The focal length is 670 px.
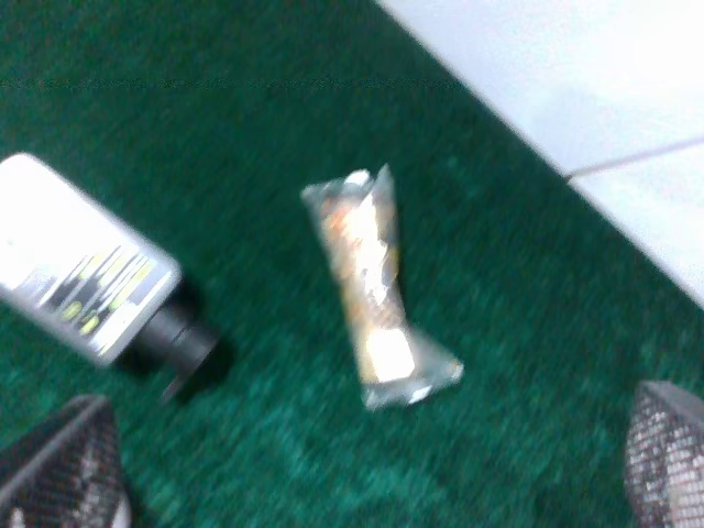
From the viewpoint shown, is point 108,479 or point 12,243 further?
point 12,243

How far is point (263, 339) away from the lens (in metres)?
0.386

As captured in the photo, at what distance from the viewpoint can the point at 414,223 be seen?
1.332 ft

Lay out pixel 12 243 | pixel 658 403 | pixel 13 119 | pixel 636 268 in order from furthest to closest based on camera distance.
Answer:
pixel 636 268, pixel 13 119, pixel 12 243, pixel 658 403

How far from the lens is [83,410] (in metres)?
0.100

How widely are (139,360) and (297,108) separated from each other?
0.169m

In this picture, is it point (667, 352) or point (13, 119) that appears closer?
point (13, 119)

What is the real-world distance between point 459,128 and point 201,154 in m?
0.156

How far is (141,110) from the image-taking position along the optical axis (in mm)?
373

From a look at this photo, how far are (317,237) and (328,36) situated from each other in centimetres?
11.8

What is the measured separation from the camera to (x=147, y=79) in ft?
1.226

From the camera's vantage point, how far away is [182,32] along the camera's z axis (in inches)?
14.87

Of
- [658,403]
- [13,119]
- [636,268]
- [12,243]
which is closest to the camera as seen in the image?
[658,403]

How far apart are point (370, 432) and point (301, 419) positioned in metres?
0.042

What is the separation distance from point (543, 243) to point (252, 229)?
0.598 feet

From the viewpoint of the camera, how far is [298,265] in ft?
1.283

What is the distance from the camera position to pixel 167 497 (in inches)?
14.74

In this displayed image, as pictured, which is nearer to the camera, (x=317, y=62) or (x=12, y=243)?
(x=12, y=243)

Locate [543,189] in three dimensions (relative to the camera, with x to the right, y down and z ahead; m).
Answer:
(0.119, -0.047, 0.424)

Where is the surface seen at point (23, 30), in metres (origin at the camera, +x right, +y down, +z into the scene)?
(-0.176, -0.125, 0.360)

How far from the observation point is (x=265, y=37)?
388 millimetres

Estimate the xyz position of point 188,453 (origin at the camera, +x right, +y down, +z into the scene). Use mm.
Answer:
(-93, 106, 377)

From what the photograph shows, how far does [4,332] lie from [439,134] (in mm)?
268
